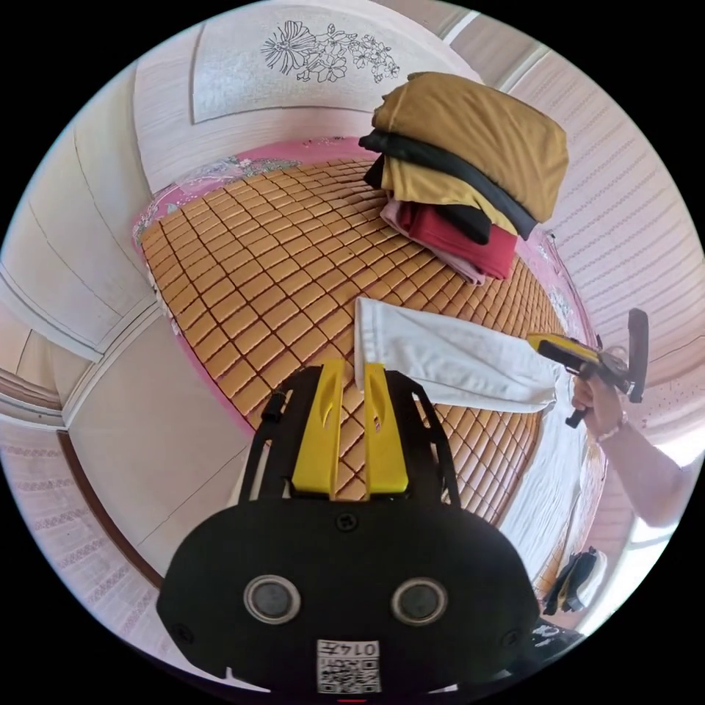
Prompt: Depth comparison between point 425,303 and point 256,340: which is farther?
Response: I'd go with point 425,303.

Prompt: How far apart, point to point, are point 258,239 and point 474,377?
Response: 413 mm

Prompt: Give the depth of point 483,514 relative to the camera.
Response: The camera is 260 mm from point 483,514.

Prompt: Find the distance between point 259,293 and the camera.
Response: The camera is 252 mm from point 259,293.

Prompt: Work out how far point 474,377 is from the camera's viewpoint.
Response: Its depth is about 311 mm.

